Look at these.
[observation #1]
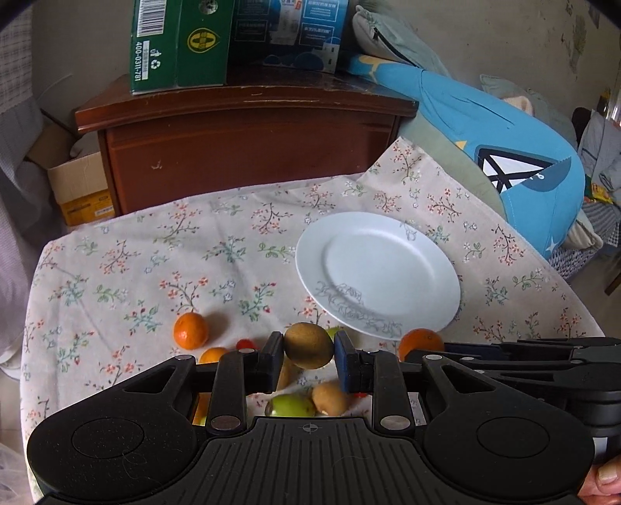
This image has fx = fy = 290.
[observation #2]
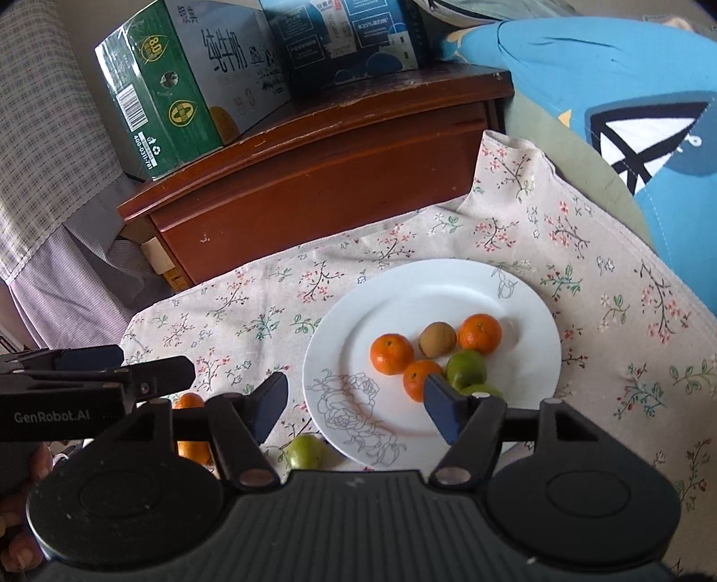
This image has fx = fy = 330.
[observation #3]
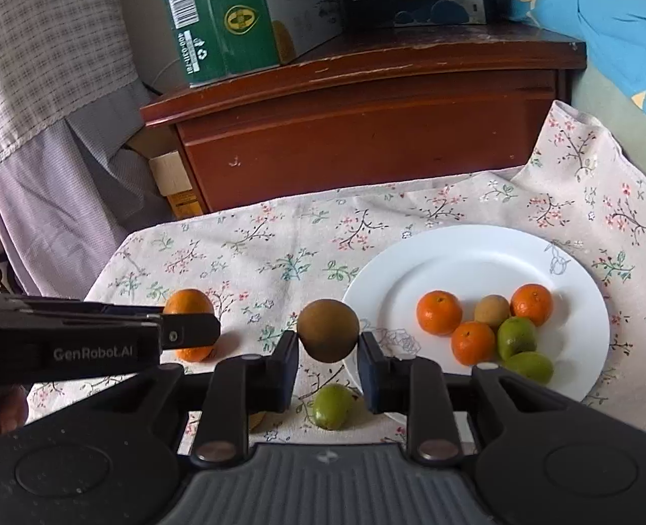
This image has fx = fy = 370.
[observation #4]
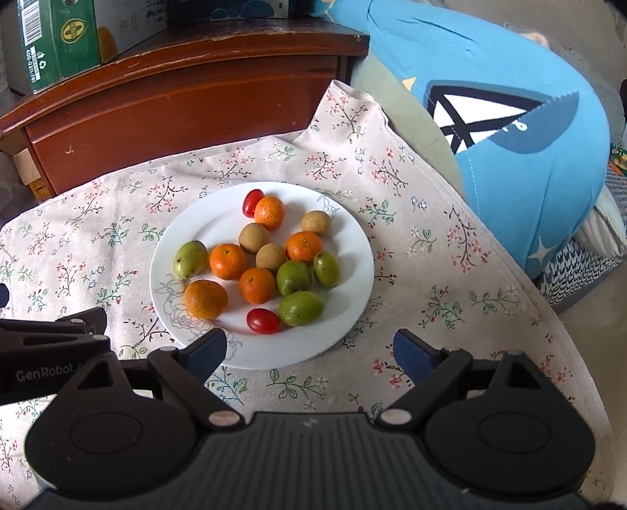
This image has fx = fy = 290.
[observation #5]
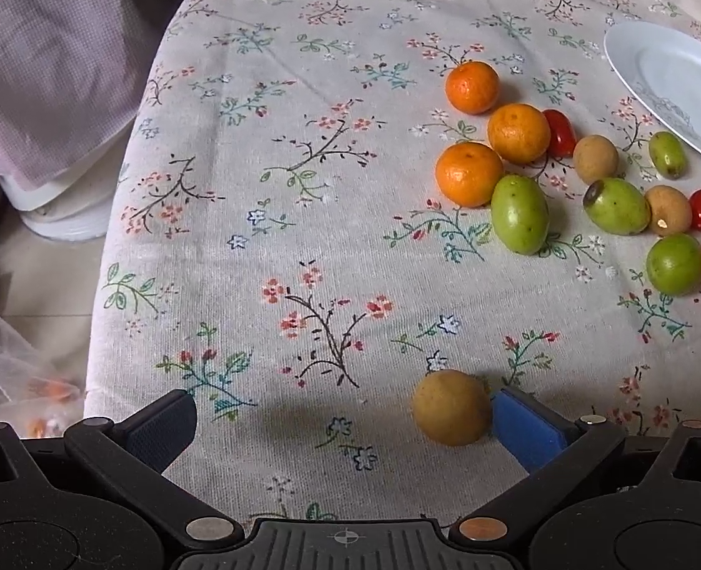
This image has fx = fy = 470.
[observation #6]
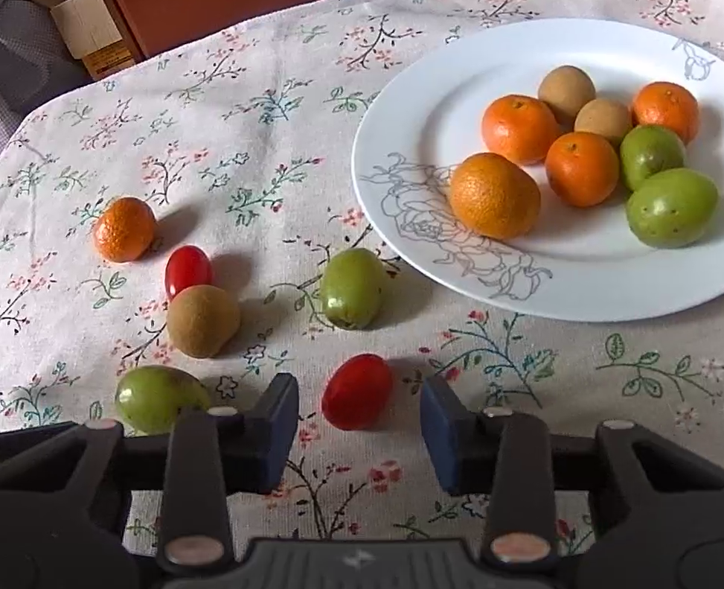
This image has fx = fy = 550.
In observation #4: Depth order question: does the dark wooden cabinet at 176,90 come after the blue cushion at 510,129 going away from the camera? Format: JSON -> {"answer": true}
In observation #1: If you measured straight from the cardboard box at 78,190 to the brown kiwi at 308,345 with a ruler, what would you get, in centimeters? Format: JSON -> {"answer_cm": 50.3}
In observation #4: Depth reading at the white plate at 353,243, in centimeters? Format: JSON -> {"answer_cm": 28.0}
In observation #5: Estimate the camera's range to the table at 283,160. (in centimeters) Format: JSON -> {"answer_cm": 24.4}
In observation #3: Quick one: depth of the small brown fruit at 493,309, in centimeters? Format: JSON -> {"answer_cm": 24.2}
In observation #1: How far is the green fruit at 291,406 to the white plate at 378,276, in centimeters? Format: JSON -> {"answer_cm": 19.4}
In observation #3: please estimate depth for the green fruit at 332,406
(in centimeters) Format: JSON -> {"answer_cm": 22.4}
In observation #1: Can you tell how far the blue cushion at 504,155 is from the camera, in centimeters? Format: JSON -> {"answer_cm": 30.0}
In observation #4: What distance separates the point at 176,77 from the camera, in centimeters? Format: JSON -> {"answer_cm": 26.4}
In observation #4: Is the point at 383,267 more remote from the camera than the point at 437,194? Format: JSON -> {"answer": true}
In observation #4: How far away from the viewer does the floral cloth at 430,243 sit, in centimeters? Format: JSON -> {"answer_cm": 26.1}
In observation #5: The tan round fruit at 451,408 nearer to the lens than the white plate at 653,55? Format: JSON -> {"answer": true}
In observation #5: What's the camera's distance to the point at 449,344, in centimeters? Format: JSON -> {"answer_cm": 18.9}
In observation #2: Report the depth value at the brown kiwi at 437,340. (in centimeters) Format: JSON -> {"answer_cm": 24.1}
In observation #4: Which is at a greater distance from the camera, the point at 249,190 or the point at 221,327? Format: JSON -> {"answer": "point at 249,190"}
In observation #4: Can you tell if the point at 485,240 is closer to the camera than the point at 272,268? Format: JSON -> {"answer": true}
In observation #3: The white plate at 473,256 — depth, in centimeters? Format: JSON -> {"answer_cm": 31.5}
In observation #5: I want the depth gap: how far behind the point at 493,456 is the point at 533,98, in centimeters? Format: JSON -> {"answer_cm": 10.6}
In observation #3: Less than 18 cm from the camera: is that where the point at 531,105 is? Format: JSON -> {"answer": false}
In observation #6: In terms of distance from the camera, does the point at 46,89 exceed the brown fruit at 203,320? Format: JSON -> {"answer": true}
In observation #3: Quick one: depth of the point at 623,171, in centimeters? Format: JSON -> {"answer_cm": 22.8}
